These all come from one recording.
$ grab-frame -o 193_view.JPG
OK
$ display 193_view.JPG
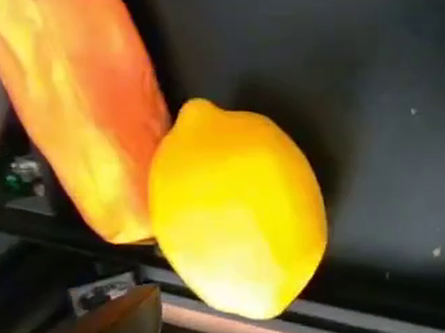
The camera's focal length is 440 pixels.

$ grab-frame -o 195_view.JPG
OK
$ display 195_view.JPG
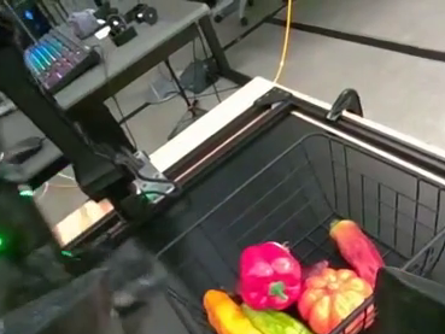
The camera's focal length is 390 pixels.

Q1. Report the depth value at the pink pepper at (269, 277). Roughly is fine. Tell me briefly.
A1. Roughly 43 centimeters.

